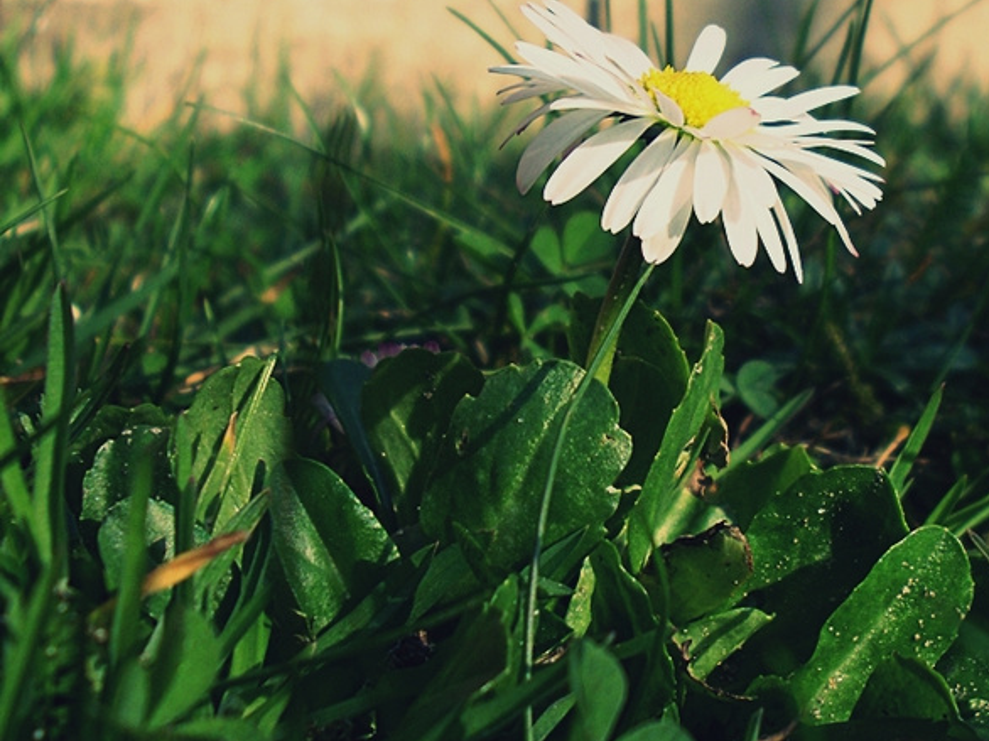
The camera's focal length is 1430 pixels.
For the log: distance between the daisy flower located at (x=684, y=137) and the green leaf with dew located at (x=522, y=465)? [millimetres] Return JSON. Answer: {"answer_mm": 25}
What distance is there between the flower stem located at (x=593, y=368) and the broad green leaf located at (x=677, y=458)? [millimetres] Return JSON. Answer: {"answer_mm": 9}
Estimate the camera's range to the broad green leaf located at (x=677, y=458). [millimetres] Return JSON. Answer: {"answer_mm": 101}
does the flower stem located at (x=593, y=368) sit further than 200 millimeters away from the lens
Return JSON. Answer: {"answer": false}
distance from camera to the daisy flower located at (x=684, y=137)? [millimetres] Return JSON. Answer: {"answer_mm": 96}
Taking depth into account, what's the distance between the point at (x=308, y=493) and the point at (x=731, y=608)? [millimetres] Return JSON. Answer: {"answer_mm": 30}
